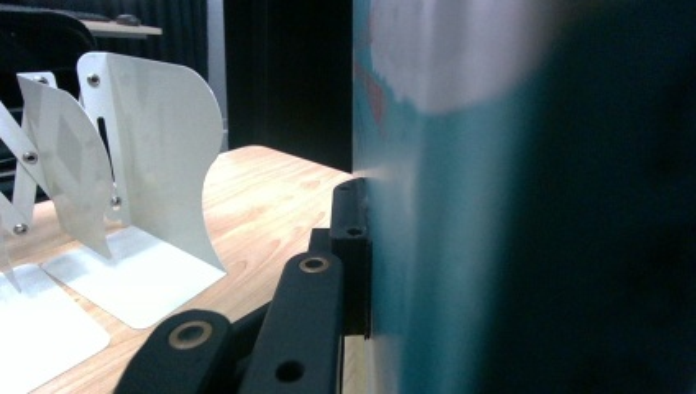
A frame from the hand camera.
Compute the depth of the black curtain at pixel (x=286, y=74) in camera coordinates.
(1) 131.3 cm (2) 64.3 cm
-> 1
Estimate the camera's range to pixel (x=59, y=263).
(1) 30.8 cm (2) 17.0 cm (3) 55.8 cm
-> 1
What is the depth value of pixel (x=23, y=71)?
(1) 56.0 cm (2) 157.7 cm (3) 33.4 cm (4) 94.0 cm
-> 4
Compared with pixel (x=274, y=79), is pixel (x=77, y=255) farther from the camera?
(1) Yes (2) No
-> 2
I want to know how far pixel (x=105, y=28) is from the camera.
(1) 127.2 cm (2) 73.0 cm
-> 1
